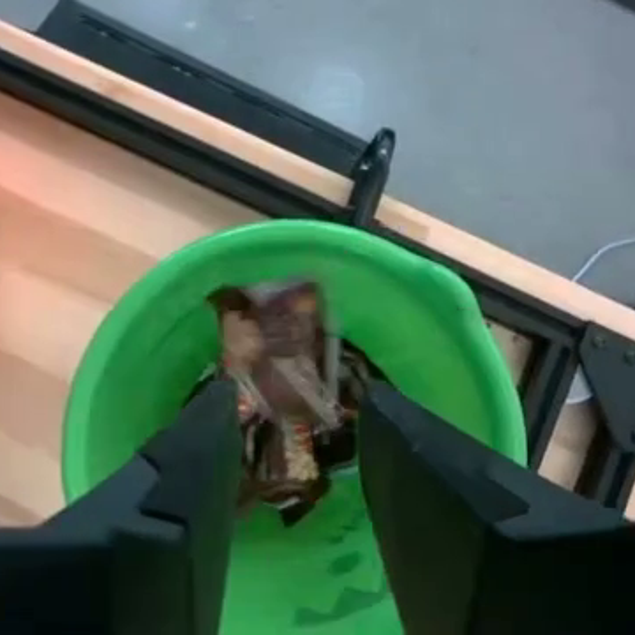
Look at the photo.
> how far do I still have to push forward to be even with the blurred dark brown bar at pixel (277, 344)
Give it in cm. Roughly is fine.
16 centimeters.
> Is the green basket at pixel (119, 369) positioned to the left or right of the gripper in this frame?
Left.
